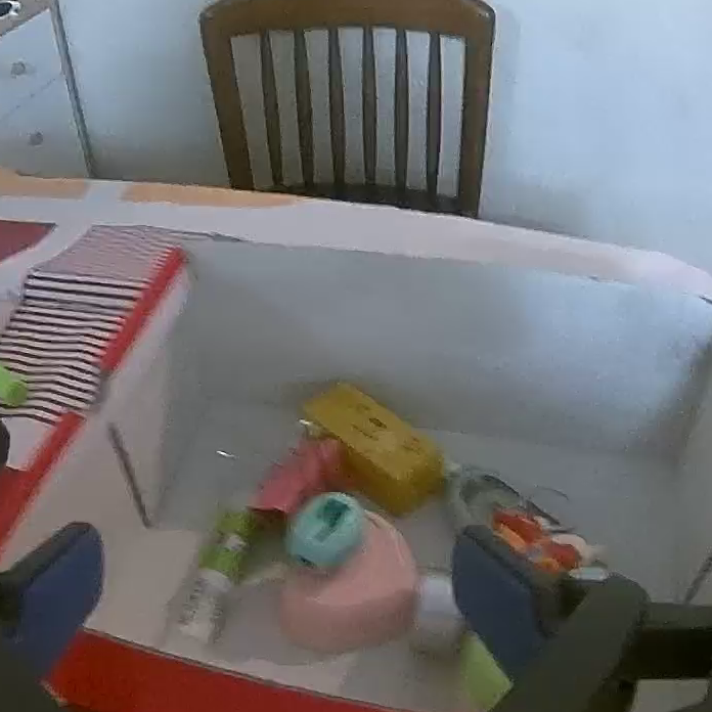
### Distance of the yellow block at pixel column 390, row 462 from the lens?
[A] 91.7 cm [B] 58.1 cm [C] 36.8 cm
C

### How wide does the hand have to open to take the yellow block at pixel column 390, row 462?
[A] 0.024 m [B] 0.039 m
B

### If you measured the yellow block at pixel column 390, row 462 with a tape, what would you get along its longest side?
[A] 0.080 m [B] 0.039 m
A

